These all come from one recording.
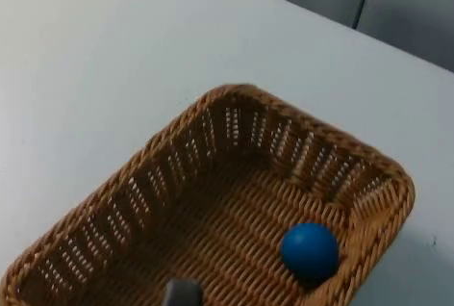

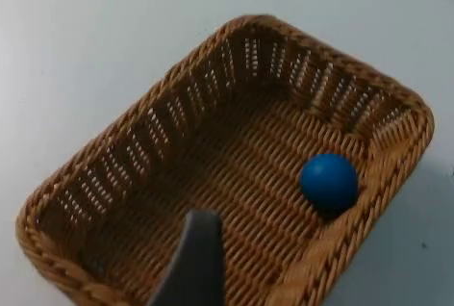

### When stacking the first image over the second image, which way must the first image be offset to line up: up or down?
up

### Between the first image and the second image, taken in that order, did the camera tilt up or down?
down

